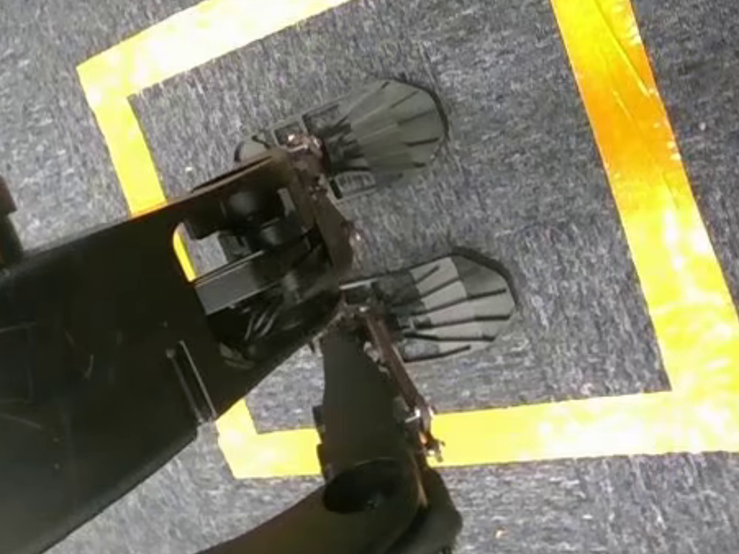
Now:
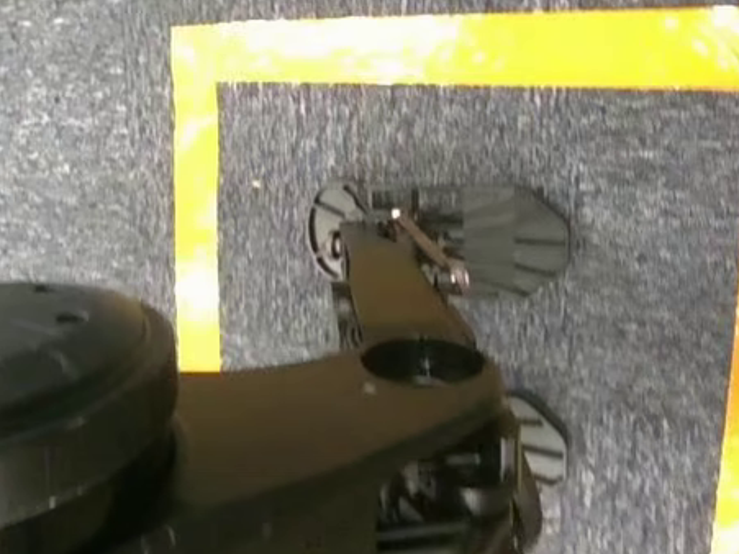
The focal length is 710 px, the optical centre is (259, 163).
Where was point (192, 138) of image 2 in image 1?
[125, 152]
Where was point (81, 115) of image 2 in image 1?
[32, 172]
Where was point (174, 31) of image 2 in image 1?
[79, 69]
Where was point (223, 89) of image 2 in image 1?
[134, 100]
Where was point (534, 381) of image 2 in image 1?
[464, 237]
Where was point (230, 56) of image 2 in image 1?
[129, 71]
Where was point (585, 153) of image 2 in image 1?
[423, 30]
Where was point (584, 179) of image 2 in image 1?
[431, 52]
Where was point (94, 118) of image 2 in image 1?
[43, 170]
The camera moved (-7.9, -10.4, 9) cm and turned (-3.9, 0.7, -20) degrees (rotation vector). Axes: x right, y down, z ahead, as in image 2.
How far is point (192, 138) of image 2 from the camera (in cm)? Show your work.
In image 1: (125, 152)
Lens distortion: small
Without the rotation = (125, 152) rotated by (3.9, -0.7, 20) degrees = (136, 57)
Parallax in y = 57 - 138 = -81 px
Pixels from centre = 57 - 163 = -106 px
Depth = (focal length · move down - pixels from centre · move ahead) / parallax = (710 · (-10.4) - (-106) · 9) / (-81) = (-7384 - (-954)) / (-81) = -6430 / (-81) = 79.4 cm
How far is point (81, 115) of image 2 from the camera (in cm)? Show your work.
In image 1: (32, 172)
Lens distortion: small
Without the rotation = (32, 172) rotated by (3.9, -0.7, 20) degrees = (40, 44)
Parallax in y = 44 - 115 = -71 px
Pixels from centre = 44 - 163 = -119 px
Depth = (focal length · move down - pixels from centre · move ahead) / parallax = (710 · (-10.4) - (-119) · 9) / (-71) = (-7384 - (-1071)) / (-71) = -6313 / (-71) = 88.9 cm
